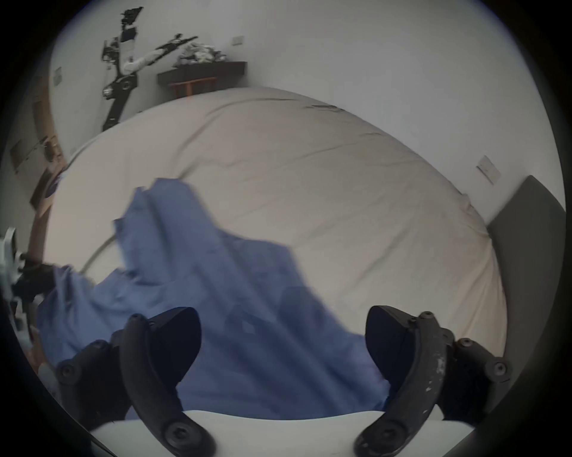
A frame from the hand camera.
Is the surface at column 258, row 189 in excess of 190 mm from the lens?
yes
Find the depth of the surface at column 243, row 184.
297 mm
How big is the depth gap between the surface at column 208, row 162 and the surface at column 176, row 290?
155 mm
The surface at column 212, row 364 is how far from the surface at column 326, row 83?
1328 mm
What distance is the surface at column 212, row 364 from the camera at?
127 mm
